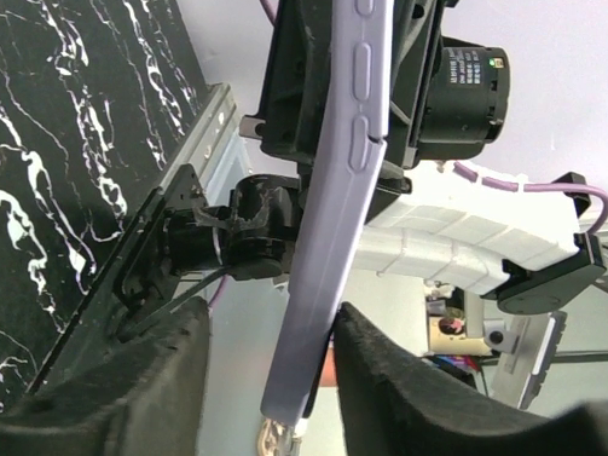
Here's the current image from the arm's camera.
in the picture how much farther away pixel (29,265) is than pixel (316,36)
14.7 cm
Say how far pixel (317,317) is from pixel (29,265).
27.2 cm
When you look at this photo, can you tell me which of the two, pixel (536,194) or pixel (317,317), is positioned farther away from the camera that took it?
pixel (536,194)
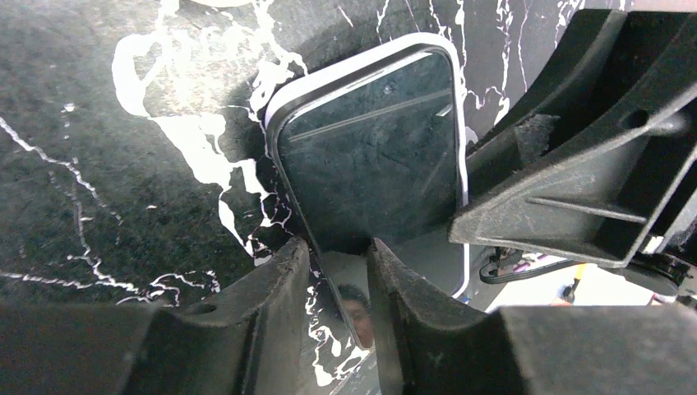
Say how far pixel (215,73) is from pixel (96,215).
5.2 cm
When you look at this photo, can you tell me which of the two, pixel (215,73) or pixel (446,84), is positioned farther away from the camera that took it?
pixel (446,84)
